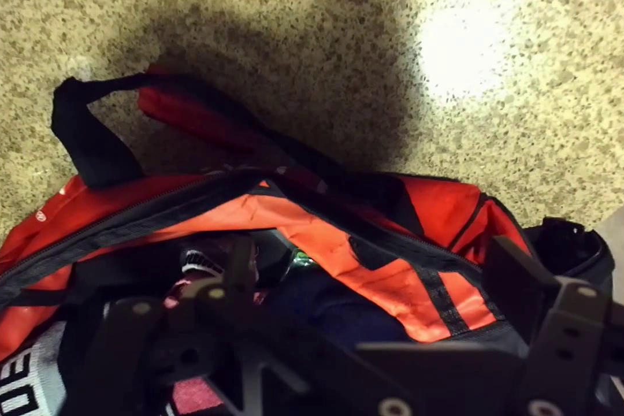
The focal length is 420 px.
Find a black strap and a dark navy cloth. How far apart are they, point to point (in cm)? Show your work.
Black strap: at (93, 144), depth ≈ 25.8 cm
Dark navy cloth: at (335, 305), depth ≈ 32.4 cm
Difference in the image plane ≈ 19.2 cm
Depth difference = 32.4 - 25.8 = 6.6 cm
Total distance = sqrt(difference in the image plane^2 + depth difference^2) = sqrt(19.2^2 + 6.6^2) = 20.3 cm
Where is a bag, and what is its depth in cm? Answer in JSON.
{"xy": [442, 208], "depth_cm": 31.9}
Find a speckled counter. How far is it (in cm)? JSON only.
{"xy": [572, 139], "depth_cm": 34.1}
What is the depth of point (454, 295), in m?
0.298
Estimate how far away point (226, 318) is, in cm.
10.3
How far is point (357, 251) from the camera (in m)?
0.326
